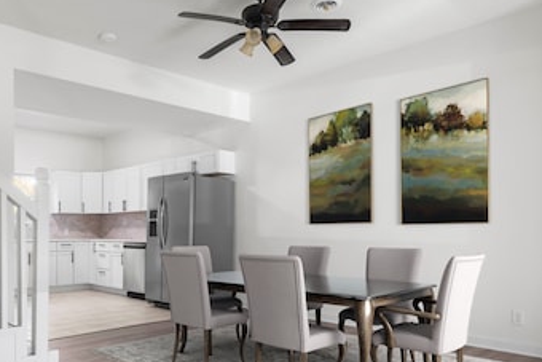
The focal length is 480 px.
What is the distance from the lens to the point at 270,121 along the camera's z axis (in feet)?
19.8

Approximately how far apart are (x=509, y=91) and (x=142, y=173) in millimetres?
5258

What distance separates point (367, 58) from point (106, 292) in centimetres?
549

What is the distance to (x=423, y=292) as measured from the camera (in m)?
3.36

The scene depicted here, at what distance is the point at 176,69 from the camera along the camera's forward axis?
518 centimetres

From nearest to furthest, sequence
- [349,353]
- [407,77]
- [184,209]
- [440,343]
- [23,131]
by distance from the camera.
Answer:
[440,343]
[349,353]
[407,77]
[184,209]
[23,131]

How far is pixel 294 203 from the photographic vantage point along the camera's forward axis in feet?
18.8

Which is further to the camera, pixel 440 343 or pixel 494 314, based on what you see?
pixel 494 314

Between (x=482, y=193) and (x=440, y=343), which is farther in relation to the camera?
(x=482, y=193)

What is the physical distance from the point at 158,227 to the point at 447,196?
3723mm

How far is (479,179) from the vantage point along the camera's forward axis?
14.5 feet

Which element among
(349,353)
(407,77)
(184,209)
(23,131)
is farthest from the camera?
(23,131)

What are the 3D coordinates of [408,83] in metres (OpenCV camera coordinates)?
(1.27, -0.90, 4.92)

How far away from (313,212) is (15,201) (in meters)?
3.36

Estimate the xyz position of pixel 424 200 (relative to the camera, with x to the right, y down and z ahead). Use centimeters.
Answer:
(138, 20, 469)

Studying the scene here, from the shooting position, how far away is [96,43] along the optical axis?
4.41 metres

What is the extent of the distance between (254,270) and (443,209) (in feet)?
7.68

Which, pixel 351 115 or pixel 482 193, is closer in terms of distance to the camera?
pixel 482 193

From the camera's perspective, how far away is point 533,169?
4.21 meters

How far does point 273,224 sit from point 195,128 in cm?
165

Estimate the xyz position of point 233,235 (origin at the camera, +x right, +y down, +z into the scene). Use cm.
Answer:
(-52, 73, 629)

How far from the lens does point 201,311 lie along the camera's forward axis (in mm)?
3345

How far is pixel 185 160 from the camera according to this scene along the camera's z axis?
6.90m
